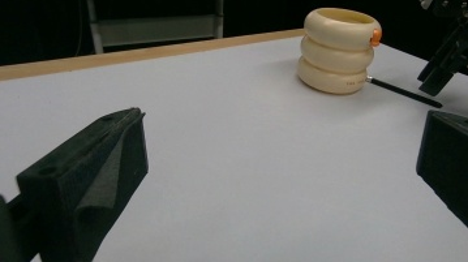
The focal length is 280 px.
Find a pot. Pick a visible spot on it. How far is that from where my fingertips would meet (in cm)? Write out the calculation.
Where the fingertips would meet: at (278, 124), depth ≈ 11.4 cm
Pot: at (338, 50), depth ≈ 36.0 cm
Ahead = object depth − fingertip depth = 36.0 − 11.4 = 24.6 cm
Right of the fingertips ≈ 9.7 cm
Down from the fingertips ≈ -7.9 cm
Distance = √(ahead² + right² + down²) = √(24.6² + 9.7² + (-7.9)²) = 27.6 cm
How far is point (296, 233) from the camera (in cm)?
20.6
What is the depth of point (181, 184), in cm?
23.5
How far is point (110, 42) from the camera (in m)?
1.585
